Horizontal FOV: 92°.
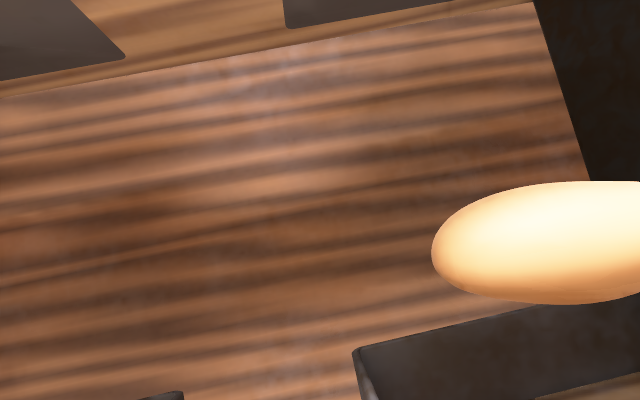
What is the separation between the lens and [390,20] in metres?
0.40

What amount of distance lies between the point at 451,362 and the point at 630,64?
36.3 cm

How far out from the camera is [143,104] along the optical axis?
0.57m

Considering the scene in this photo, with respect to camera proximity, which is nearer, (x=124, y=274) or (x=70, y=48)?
(x=70, y=48)

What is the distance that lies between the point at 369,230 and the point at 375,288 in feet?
0.33

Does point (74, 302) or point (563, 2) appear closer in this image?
point (563, 2)

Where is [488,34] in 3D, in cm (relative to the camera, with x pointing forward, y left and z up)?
(61.2, -33.2, 32.7)

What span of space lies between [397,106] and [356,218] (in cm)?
22.8

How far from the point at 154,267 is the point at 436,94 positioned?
0.60m

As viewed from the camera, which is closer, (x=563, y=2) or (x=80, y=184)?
(x=563, y=2)

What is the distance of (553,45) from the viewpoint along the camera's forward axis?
0.40m

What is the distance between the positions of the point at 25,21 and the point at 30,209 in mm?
391

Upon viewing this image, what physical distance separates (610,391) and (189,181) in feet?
2.06

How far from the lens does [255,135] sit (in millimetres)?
573

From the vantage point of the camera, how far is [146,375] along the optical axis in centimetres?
51.7

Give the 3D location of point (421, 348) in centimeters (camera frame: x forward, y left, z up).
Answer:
(33.5, -11.0, -16.1)

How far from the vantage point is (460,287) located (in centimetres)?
17.6

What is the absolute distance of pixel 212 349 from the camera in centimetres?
52.5

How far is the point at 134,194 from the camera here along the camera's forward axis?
55.3 centimetres

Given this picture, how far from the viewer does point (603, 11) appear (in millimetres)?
336

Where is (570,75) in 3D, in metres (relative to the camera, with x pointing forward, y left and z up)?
(0.389, -0.314, 0.156)

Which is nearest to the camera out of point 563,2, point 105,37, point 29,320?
point 105,37

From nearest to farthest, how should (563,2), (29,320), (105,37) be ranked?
1. (105,37)
2. (563,2)
3. (29,320)
